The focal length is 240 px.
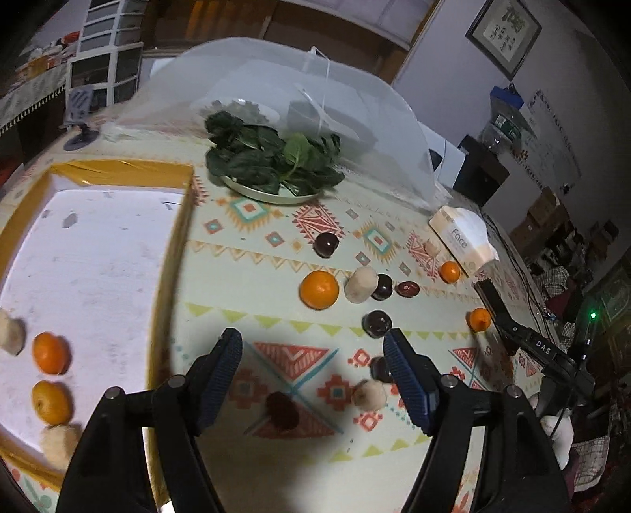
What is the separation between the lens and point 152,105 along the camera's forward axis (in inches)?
11.67

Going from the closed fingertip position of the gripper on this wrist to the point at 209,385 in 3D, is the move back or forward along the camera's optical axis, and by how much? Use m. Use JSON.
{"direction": "back", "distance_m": 0.059}

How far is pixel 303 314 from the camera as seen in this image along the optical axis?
0.740 ft

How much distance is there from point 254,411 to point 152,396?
111 millimetres

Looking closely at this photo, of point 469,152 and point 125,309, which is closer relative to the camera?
point 125,309

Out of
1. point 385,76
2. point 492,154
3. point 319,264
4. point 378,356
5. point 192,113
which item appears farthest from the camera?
point 492,154

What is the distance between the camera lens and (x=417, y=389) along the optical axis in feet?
0.238

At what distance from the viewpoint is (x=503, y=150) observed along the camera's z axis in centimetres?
118.5

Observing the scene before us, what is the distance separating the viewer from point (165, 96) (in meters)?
0.303

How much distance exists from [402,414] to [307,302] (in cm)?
14.8

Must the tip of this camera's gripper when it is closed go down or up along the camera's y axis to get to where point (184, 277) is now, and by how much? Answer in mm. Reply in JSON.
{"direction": "up", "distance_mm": 26}

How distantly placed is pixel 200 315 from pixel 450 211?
1.472ft

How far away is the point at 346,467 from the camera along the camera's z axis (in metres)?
0.147

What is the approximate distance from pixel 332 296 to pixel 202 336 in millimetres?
119

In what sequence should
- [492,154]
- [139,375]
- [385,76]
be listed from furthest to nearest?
[492,154]
[385,76]
[139,375]

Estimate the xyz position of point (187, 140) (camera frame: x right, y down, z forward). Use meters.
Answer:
(-0.217, -0.218, 0.334)

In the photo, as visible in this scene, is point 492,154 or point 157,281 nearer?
point 157,281

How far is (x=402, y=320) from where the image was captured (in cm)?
26.7

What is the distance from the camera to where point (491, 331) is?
32.7 cm

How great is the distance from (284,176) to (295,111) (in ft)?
0.551

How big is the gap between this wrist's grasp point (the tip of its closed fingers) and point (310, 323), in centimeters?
9.3

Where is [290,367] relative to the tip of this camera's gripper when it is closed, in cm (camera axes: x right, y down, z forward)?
(-1.9, 4.8, 5.9)

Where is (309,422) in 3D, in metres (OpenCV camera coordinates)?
(-0.003, 0.123, 0.165)

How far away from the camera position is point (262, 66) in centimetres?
35.6

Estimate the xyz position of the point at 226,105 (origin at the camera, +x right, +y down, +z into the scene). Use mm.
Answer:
(-188, -353, 416)

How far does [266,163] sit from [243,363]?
22.4 centimetres
